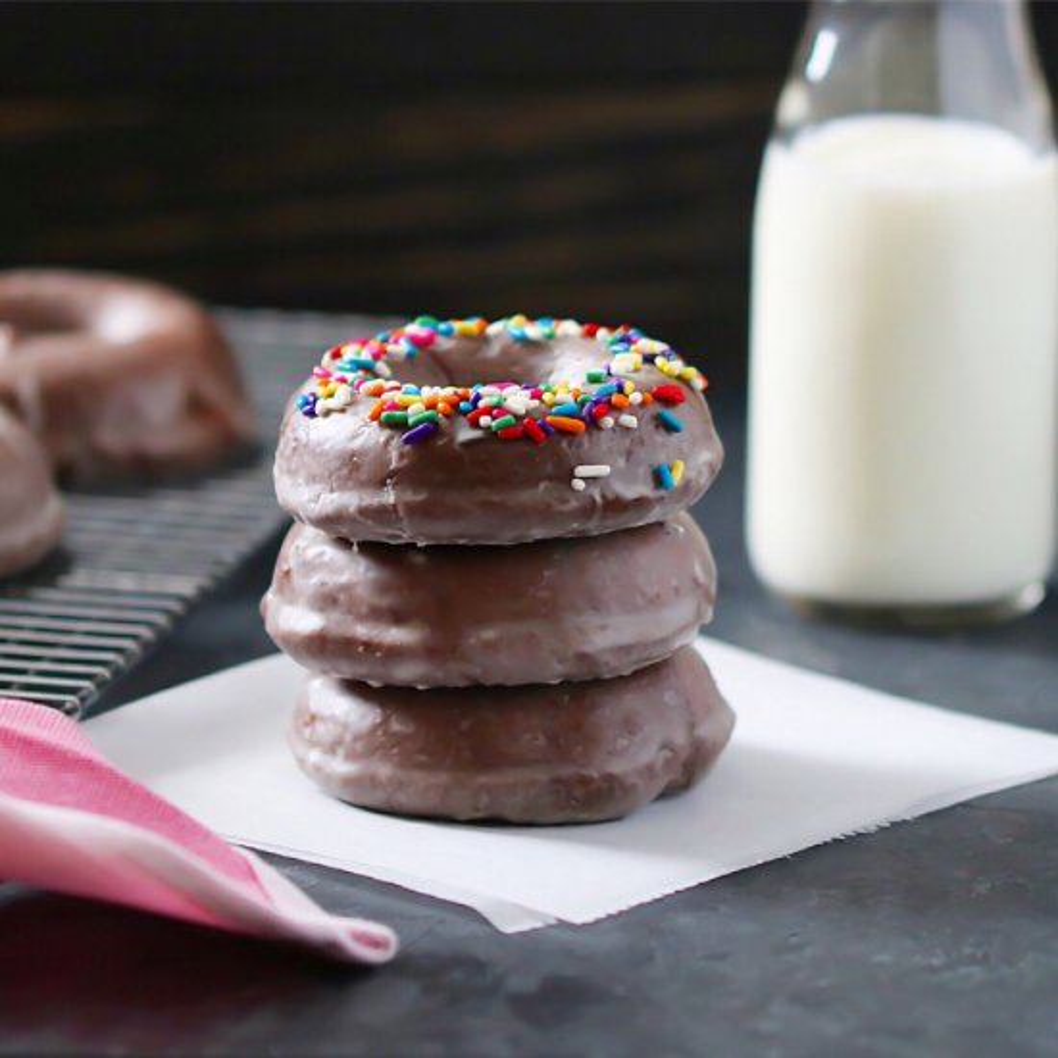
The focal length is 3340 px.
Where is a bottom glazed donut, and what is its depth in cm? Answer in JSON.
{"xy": [514, 743], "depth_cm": 61.3}
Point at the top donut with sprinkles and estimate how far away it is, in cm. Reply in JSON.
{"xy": [501, 397], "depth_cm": 61.0}
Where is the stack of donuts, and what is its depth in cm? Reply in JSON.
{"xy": [499, 570], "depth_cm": 61.0}
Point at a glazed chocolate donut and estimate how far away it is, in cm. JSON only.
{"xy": [489, 606], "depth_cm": 60.7}
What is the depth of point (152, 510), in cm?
82.3
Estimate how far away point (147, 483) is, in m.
0.852
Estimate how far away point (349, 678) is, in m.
0.623
